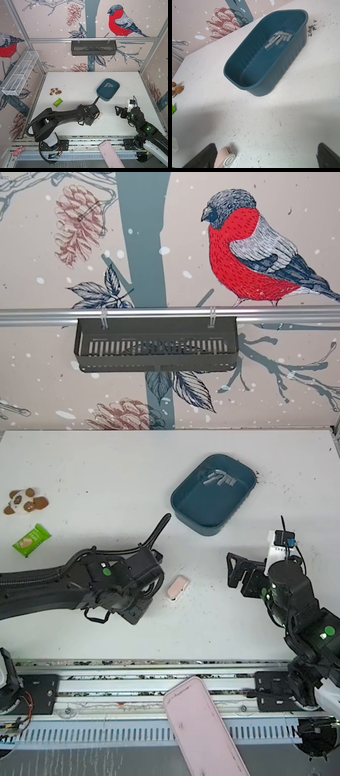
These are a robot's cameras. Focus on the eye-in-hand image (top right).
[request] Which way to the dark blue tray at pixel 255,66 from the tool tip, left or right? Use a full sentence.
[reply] Measured against the claw, the dark blue tray at pixel 255,66 lies left.
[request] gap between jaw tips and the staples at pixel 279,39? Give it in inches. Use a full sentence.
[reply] The staples at pixel 279,39 lies roughly 12.7 in from the fingertips.
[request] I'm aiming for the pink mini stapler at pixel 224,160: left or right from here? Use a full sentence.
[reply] In the photo, the pink mini stapler at pixel 224,160 is found to the left of the gripper.
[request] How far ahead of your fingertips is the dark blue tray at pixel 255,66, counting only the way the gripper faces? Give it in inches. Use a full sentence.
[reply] The along-axis distance from the fingertips to the dark blue tray at pixel 255,66 works out to 10.8 in.
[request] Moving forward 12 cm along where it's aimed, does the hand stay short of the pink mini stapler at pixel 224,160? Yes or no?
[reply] No.
